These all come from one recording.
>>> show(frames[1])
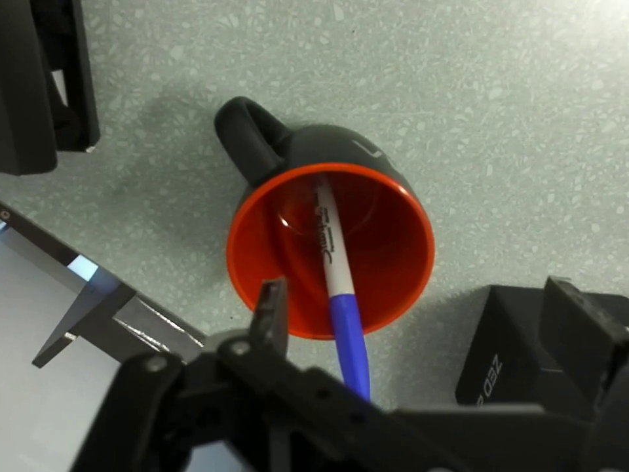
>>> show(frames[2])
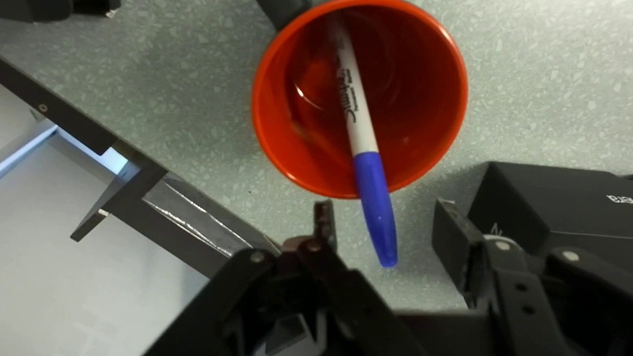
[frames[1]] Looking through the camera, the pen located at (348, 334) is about 21.2 cm away.
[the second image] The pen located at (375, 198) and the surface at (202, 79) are 13.9 cm apart.
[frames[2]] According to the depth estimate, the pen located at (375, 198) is 16.4 cm from the camera.
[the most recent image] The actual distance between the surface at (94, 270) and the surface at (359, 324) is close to 72.1 cm.
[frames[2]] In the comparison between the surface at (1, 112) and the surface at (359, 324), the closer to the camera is the surface at (359, 324).
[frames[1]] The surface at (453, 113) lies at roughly 26.1 cm from the camera.
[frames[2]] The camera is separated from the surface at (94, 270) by 66.6 cm.
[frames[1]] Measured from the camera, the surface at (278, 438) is 9.6 cm away.
